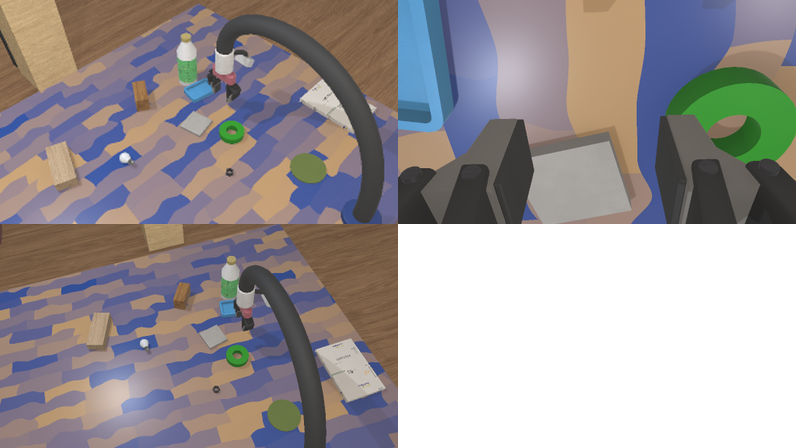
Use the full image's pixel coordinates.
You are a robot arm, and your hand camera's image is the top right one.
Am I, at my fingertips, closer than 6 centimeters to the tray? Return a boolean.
false
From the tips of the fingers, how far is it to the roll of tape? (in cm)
9.5 centimeters
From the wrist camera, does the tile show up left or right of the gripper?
left
